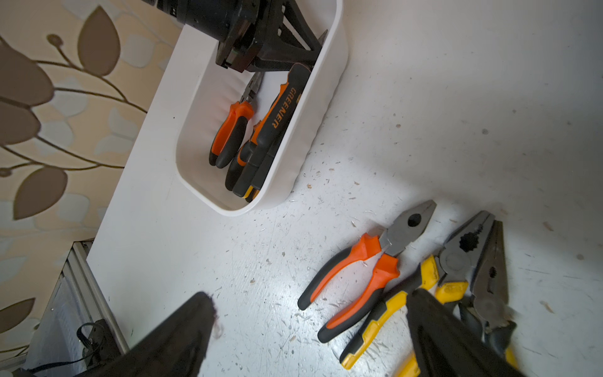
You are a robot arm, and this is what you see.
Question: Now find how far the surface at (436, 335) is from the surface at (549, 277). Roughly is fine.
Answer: They're about 152 mm apart.

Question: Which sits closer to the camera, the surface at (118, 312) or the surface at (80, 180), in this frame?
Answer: The surface at (118, 312).

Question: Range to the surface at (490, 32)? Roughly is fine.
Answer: Depth: 190 mm.

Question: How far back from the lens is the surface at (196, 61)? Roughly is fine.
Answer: Somewhere near 384 mm.

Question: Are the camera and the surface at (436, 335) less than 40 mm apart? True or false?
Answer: False.

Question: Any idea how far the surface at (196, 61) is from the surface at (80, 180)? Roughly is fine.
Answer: Approximately 360 mm.

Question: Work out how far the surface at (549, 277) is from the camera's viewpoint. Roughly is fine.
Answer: Estimated at 152 mm.

